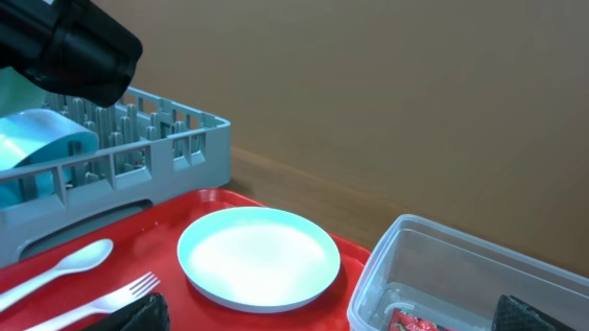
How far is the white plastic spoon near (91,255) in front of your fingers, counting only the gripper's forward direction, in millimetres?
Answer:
208 millimetres
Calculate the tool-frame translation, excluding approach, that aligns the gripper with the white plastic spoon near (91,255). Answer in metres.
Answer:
Left: 0.245 metres and down: 0.134 metres
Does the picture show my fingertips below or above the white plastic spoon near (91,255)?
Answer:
Below
